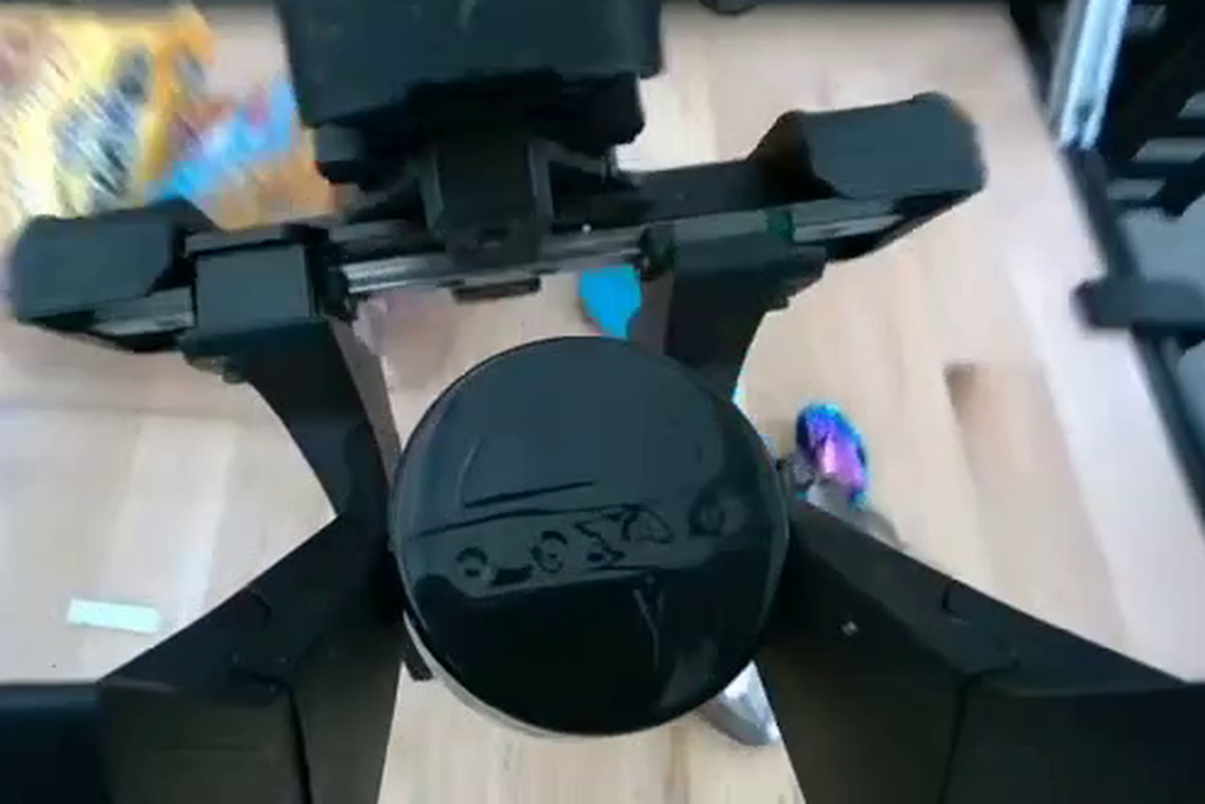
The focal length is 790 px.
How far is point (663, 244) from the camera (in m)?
0.157
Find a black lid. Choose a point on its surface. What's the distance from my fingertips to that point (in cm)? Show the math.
Where the fingertips would meet: at (563, 511), depth ≈ 11.0 cm
Black lid: at (590, 510), depth ≈ 8.4 cm
Forward = object depth - fingertip depth = 8.4 - 11.0 = -2.6 cm
Right of the fingertips ≈ 0.0 cm
Down from the fingertips ≈ -0.4 cm
Total distance = sqrt(forward^2 + right^2 + down^2) = sqrt((-2.6)^2 + 0.0^2 + (-0.4)^2) = 2.6 cm
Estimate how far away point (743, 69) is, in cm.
44.7
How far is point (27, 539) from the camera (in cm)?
33.7
